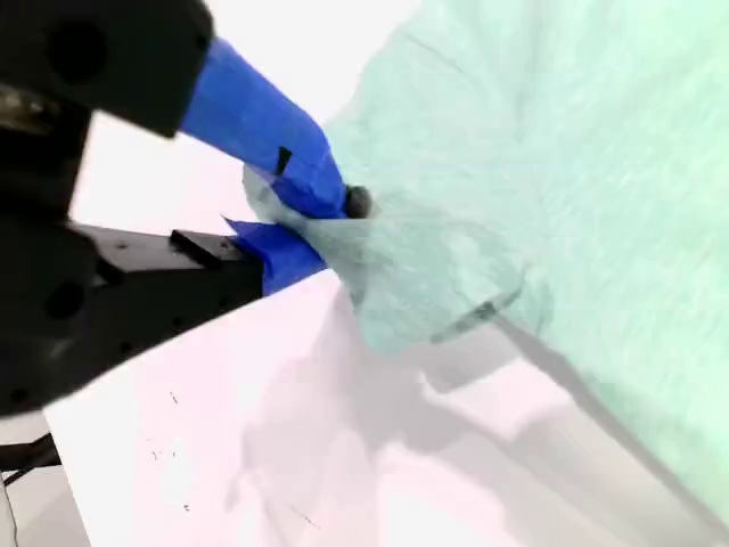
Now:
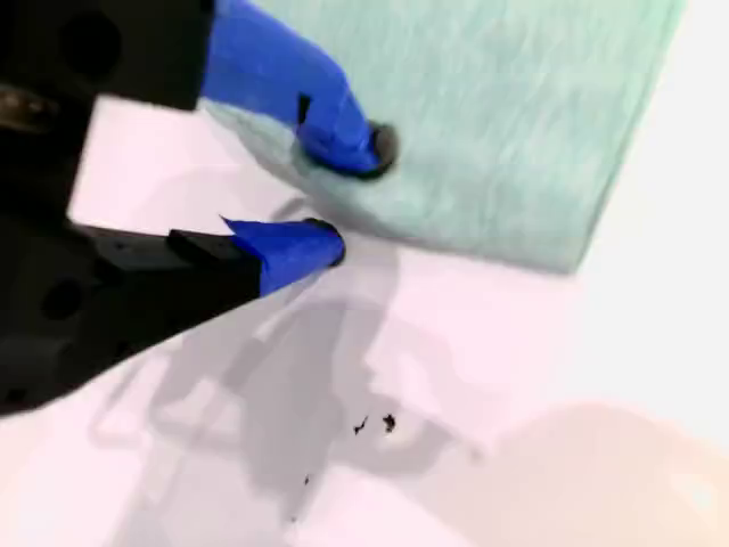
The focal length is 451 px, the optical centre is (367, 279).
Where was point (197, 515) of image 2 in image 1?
out of view
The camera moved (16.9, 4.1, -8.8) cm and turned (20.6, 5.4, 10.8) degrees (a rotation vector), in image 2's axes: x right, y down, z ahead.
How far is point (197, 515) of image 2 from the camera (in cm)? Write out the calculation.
In image 1: out of view, so can't triangulate
Depth: about 10.4 cm
